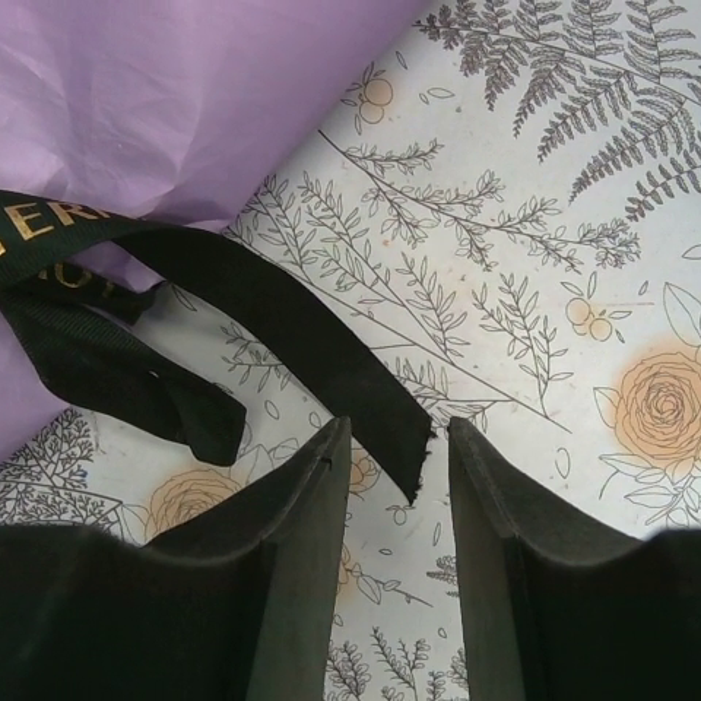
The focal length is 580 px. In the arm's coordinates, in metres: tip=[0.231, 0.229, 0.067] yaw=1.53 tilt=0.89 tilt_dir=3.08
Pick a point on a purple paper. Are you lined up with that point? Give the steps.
Purple paper: at (142, 108)
Spot straight below the gripper: (396, 414)
Offset right in the image ≈ -0.063 m
Offset up in the image ≈ 0.080 m
Image right, in the arm's axes = (cos(yaw), sin(yaw)) = (cos(1.53), sin(1.53)) = (0.041, 0.999)
Image up, in the arm's axes = (-sin(yaw), cos(yaw)) = (-0.999, 0.041)
Move = offset right × image right + offset up × image up = -0.063 × (0.041, 0.999) + 0.080 × (-0.999, 0.041) = (-0.083, -0.060) m
Target = tip + move = (0.231, 0.229) + (-0.083, -0.060) = (0.148, 0.169) m
Length of the move = √((-0.083)² + (-0.060)²) = 0.102 m
Lined up (within 0.02 m)? 0.102 ≥ 0.02, so no
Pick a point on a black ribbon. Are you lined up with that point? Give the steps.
Black ribbon: at (5, 241)
Spot straight below the gripper: (396, 414)
Offset right in the image ≈ -0.085 m
Offset up in the image ≈ 0.044 m
Image right, in the arm's axes = (cos(yaw), sin(yaw)) = (cos(1.53), sin(1.53)) = (0.041, 0.999)
Image up, in the arm's axes = (-sin(yaw), cos(yaw)) = (-0.999, 0.041)
Move = offset right × image right + offset up × image up = -0.085 × (0.041, 0.999) + 0.044 × (-0.999, 0.041) = (-0.047, -0.083) m
Target = tip + move = (0.231, 0.229) + (-0.047, -0.083) = (0.184, 0.146) m
Length of the move = √((-0.047)² + (-0.083)²) = 0.095 m
Lined up (within 0.02 m)? 0.095 ≥ 0.02, so no
